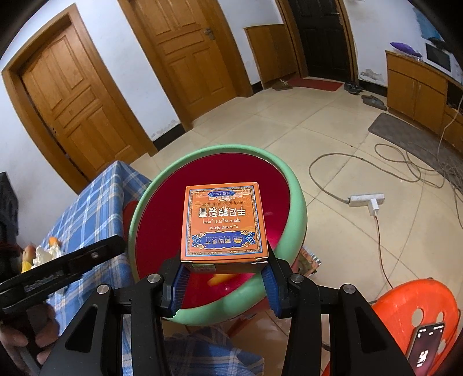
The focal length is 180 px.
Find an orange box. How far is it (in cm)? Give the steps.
Location: (224, 238)
Edges: (182, 230), (264, 226)
Apparent size = √((264 − 182)² + (230 − 226)²) = 82 px
Physical size ≈ 4.3 cm
Depth = focal length × physical size ÷ apparent size = 180 × 4.3 ÷ 82 = 9.4 cm
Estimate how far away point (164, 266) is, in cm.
8.7
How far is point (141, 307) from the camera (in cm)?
5.6
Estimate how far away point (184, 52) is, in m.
1.425
